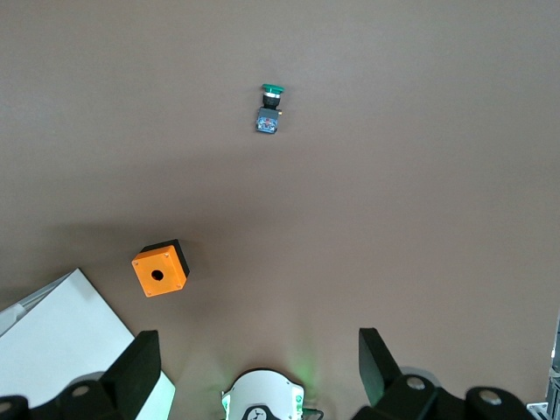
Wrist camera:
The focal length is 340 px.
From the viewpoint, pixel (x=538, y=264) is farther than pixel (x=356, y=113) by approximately 11 centimeters.
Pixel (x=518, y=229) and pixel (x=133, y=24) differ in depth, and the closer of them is pixel (x=133, y=24).
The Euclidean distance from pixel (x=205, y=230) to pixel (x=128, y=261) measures 17 centimeters.
